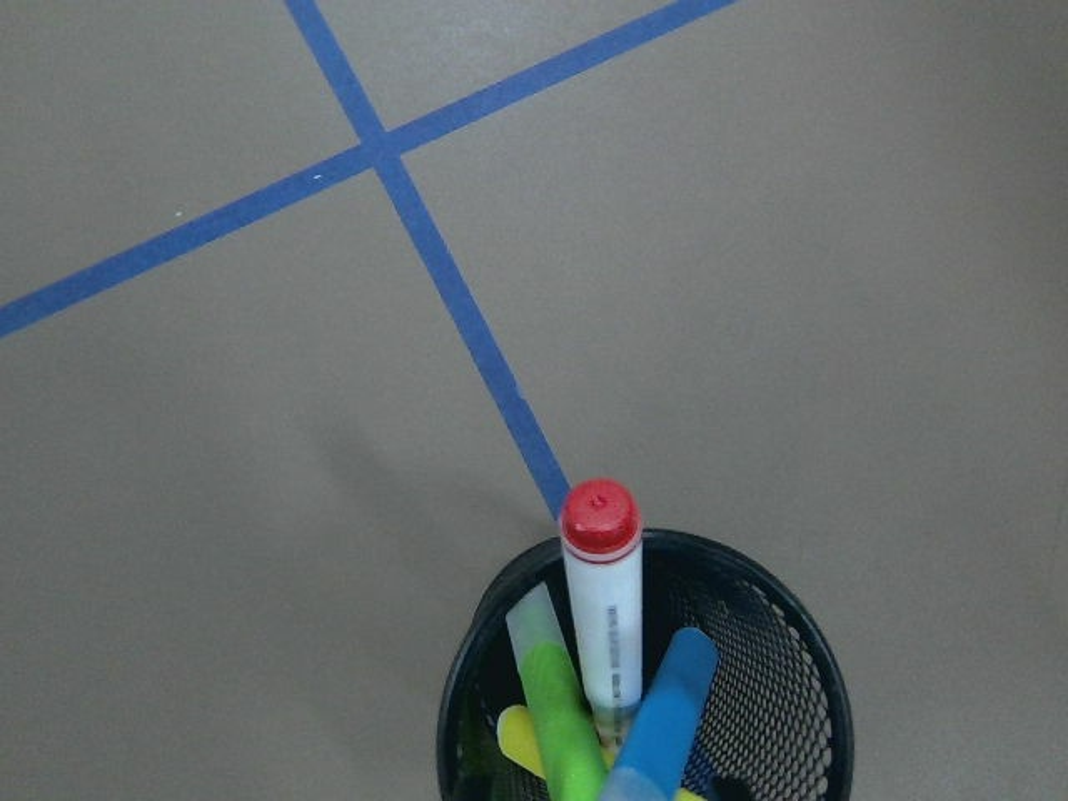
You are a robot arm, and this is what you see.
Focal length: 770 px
the green highlighter at <564, 733>/the red cap farther from lens ... The green highlighter.
viewer distance to the blue pen ... 17.0 centimeters.
the red cap width across ... 1.5 centimeters.
